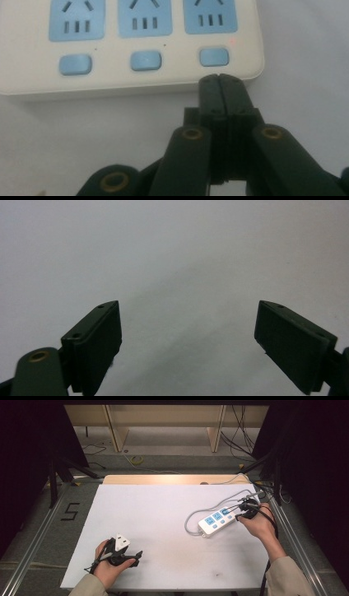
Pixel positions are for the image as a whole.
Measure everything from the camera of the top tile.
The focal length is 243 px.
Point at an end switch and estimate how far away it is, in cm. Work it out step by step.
Location: (214, 57)
Edges: (200, 56), (228, 56)
Span in the image = 228 - 200 = 28 px
Actual span ~ 1.7 cm
Depth = focal length * actual span / span in the image = 243 * 1.7 / 28 = 14.8 cm
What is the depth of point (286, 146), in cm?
6.7
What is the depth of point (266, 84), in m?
0.179
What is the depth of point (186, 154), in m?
0.064
